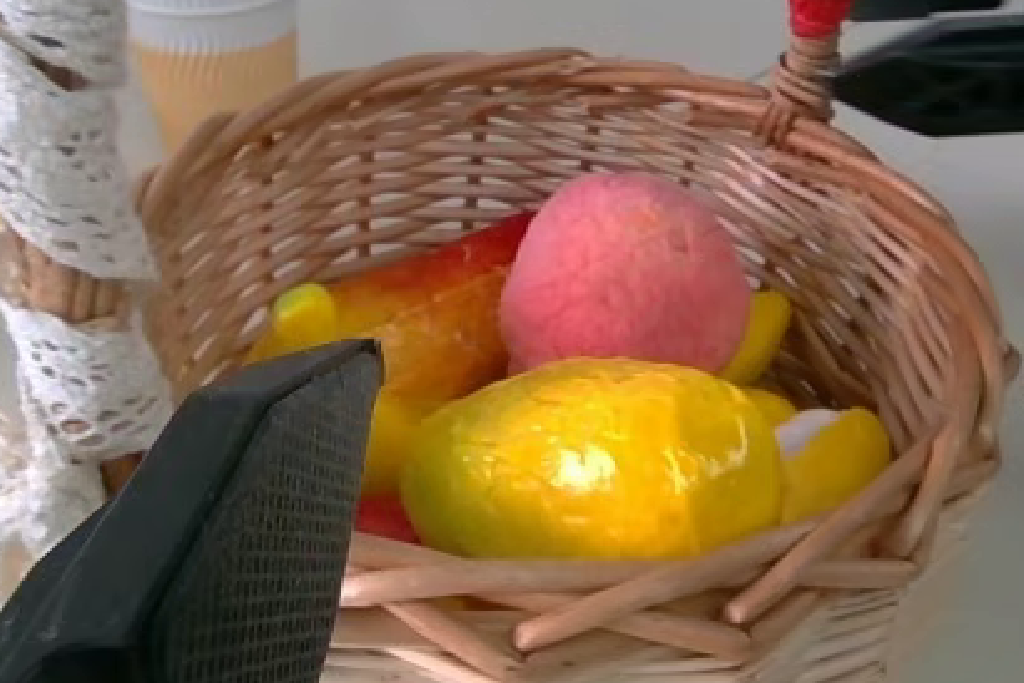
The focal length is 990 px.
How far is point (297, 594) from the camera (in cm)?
8.1
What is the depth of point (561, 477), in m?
0.17
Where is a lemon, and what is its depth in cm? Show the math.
Position in the image: (579, 457)
Edge pixels: (409, 458), (778, 458)
Size in the image = 778 - 409 = 369 px
Physical size ~ 6.8 cm
Depth = focal length * physical size / size in the image = 990 * 6.8 / 369 = 18.2 cm
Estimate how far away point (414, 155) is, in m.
0.29
